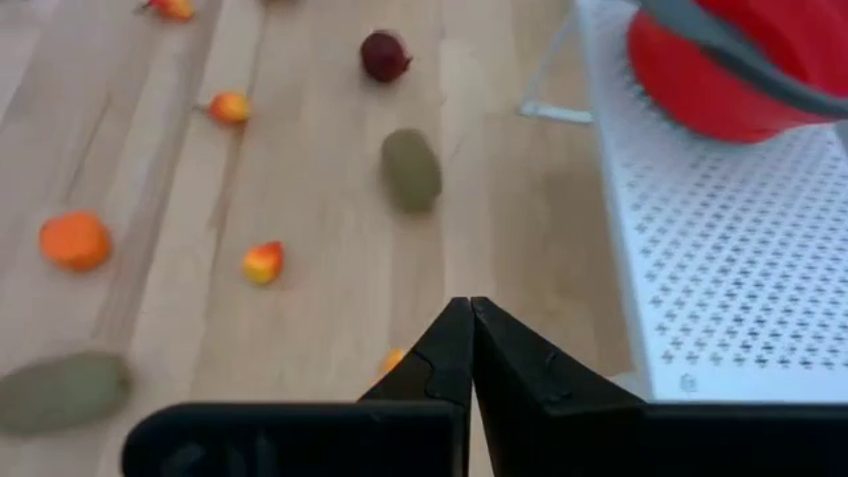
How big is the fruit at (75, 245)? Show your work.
Real span ≈ 4.3 cm
Endpoints: (65, 213), (84, 270)
Span in pixels = √((84 − 65)² + (270 − 213)²) = 60 px
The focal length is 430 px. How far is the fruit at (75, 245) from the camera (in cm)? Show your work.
Depth = focal length × real span / span in pixels = 430 × 4.3 / 60 = 30.8 cm
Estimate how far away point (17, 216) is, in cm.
32.4
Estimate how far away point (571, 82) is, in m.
0.51
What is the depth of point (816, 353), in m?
0.26
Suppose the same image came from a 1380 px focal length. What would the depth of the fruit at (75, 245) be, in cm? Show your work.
Depth = focal length × real span / span in pixels = 1380 × 4.3 / 60 = 98.9 cm
